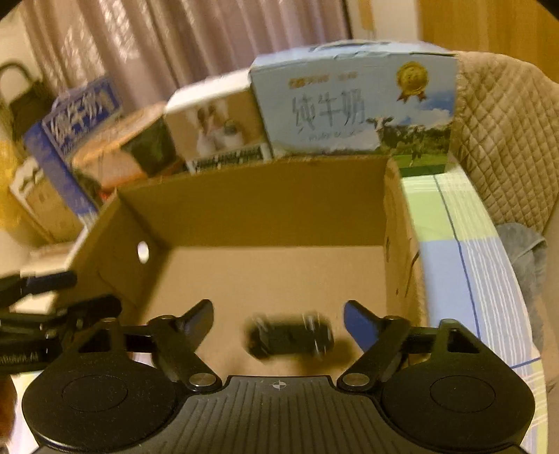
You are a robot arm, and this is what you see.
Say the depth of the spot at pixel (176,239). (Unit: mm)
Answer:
The camera is 352 millimetres from the spot at pixel (176,239).
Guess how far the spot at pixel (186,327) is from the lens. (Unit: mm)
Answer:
It's 97 millimetres away.
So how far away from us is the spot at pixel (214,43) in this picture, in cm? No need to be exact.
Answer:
Approximately 97 centimetres.
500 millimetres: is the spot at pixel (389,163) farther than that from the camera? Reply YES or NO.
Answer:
NO
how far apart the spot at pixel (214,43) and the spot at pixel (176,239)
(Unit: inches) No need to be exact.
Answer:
Around 45 inches, point to point.
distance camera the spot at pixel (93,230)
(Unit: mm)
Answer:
Roughly 258 millimetres.
